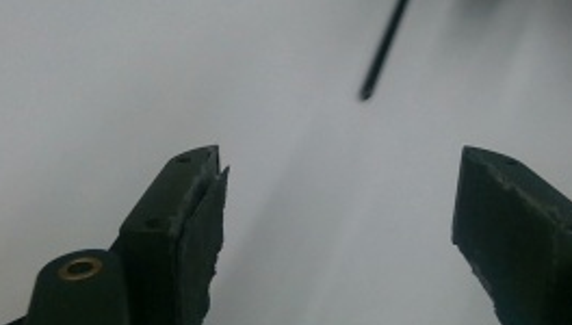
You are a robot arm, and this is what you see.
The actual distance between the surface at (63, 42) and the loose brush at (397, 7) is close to 18.8cm.
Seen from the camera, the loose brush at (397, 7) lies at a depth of 27.9cm.
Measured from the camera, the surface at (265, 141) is 22.5cm away.
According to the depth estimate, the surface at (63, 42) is 24.0cm from the camera.
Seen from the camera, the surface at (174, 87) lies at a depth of 23.4cm.
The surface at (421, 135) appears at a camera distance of 23.6cm.
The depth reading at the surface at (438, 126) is 24.0cm.
